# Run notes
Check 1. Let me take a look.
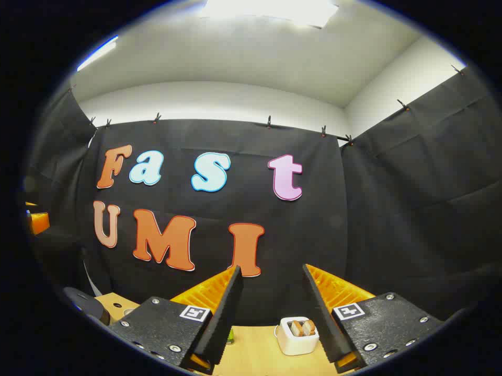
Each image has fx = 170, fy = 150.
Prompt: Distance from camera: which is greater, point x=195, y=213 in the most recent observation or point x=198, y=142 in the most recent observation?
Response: It would be point x=198, y=142 in the most recent observation.

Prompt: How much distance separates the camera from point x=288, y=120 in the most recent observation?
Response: 64.8 inches.

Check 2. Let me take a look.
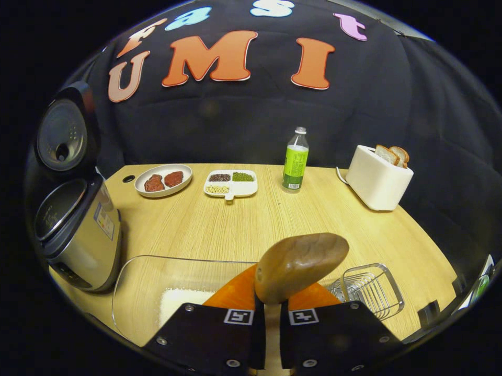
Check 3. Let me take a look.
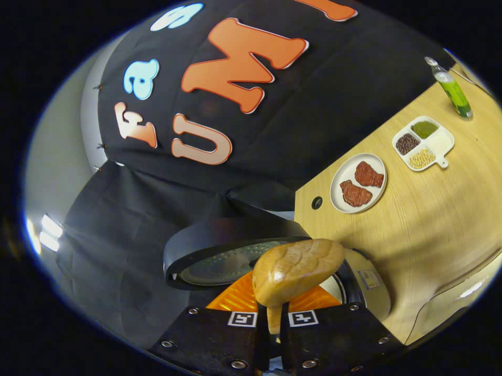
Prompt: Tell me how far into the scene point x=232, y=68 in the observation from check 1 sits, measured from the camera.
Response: Roughly 59.8 inches from the viewpoint.

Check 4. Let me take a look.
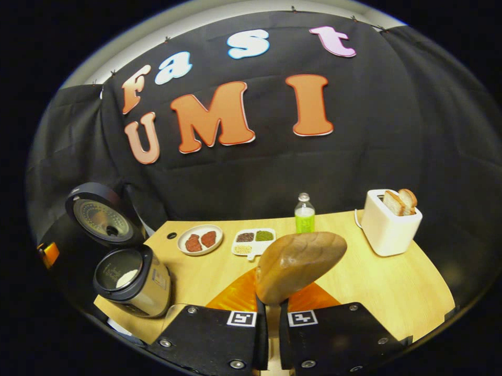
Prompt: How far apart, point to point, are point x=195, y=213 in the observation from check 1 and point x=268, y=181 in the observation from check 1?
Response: Straight line: 16.9 inches.

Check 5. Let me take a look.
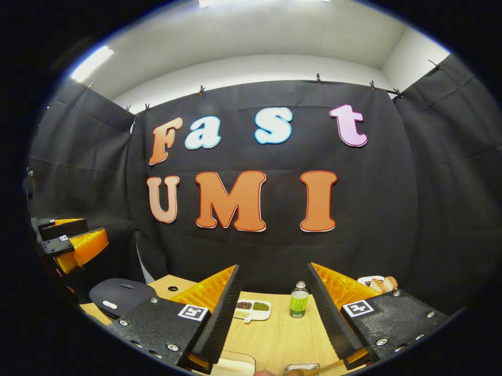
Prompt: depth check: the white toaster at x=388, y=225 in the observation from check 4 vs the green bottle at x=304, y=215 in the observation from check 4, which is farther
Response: The more distant is the green bottle.

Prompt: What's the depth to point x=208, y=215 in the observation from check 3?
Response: It's about 39.8 inches away.

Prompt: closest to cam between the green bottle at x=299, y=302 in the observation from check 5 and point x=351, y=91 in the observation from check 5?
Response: Looks like the green bottle at x=299, y=302 in the observation from check 5.

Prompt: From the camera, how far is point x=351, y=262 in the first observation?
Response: Roughly 29.0 inches.

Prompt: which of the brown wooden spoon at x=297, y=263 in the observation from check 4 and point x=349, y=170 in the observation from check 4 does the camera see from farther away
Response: My answer is point x=349, y=170 in the observation from check 4.

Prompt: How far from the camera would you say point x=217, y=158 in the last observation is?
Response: It's about 35.0 inches away.

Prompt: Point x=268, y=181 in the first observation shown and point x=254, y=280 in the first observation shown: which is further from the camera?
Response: Point x=268, y=181 in the first observation shown.

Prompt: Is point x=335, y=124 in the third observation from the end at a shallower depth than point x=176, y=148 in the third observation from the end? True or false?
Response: true

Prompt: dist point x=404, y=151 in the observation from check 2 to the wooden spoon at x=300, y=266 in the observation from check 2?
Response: Estimated: 21.4 inches.

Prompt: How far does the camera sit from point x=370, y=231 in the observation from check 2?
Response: 13.4 inches from the camera.

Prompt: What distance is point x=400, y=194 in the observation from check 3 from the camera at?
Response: Looks like 11.9 inches.

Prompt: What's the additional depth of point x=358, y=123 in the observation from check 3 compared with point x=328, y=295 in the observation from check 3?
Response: About 16.9 inches.

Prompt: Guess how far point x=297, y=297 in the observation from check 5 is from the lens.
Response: It's roughly 18.1 inches from the lens.

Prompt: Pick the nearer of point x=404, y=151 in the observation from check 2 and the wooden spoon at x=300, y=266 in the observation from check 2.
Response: Going with the wooden spoon at x=300, y=266 in the observation from check 2.

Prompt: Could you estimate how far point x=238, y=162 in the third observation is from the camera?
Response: About 33.1 inches.

